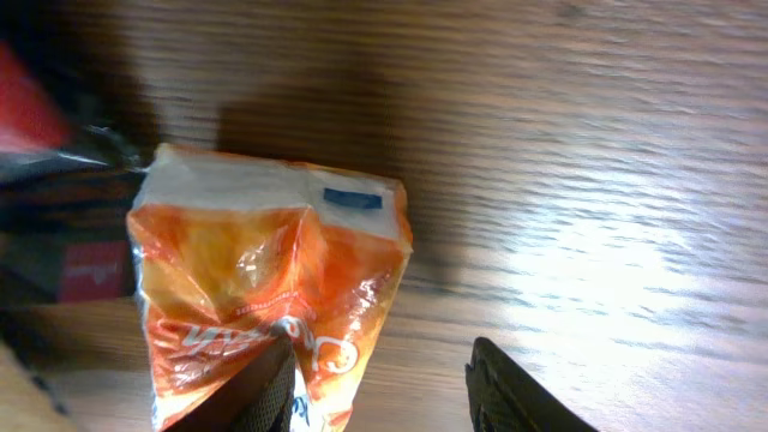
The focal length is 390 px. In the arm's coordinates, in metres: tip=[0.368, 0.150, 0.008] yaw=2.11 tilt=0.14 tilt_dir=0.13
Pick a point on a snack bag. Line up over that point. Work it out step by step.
Snack bag: pixel (273, 239)
Where the gripper would land: (383, 307)
Error right in the image ≈ -0.019 m
Error up in the image ≈ 0.039 m
Image right, in the arm's axes = (cos(yaw), sin(yaw)) = (cos(2.11), sin(2.11)) = (-0.513, 0.858)
Image up, in the arm's axes = (-sin(yaw), cos(yaw)) = (-0.858, -0.513)
Move = error right × image right + error up × image up = -0.019 × (-0.513, 0.858) + 0.039 × (-0.858, -0.513) = (-0.024, -0.036) m
New position = tip + move = (0.368, 0.150) + (-0.024, -0.036) = (0.344, 0.114) m
Distance to move = √((-0.024)² + (-0.036)²) = 0.043 m
Lined up already (within 0.02 m)? 0.043 ≥ 0.02, so no
